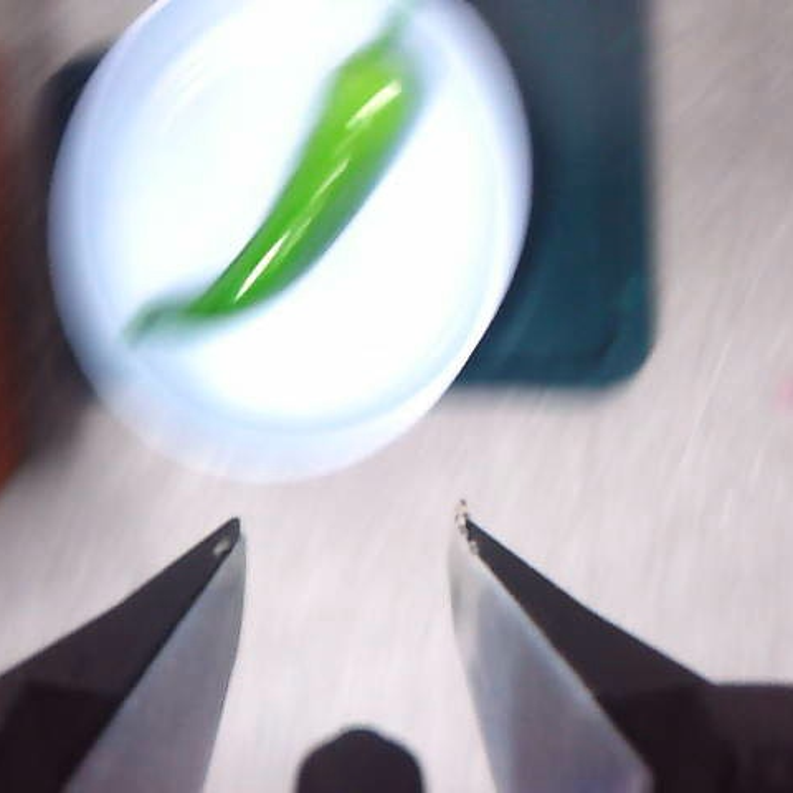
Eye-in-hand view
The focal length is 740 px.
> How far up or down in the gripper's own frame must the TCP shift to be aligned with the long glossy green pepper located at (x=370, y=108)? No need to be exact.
7 cm up
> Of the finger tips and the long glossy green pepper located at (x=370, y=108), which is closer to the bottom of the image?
the finger tips
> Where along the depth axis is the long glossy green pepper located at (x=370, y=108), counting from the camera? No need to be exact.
~26 cm
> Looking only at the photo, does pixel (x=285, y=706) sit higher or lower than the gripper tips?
lower
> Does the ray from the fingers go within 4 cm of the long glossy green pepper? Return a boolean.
false
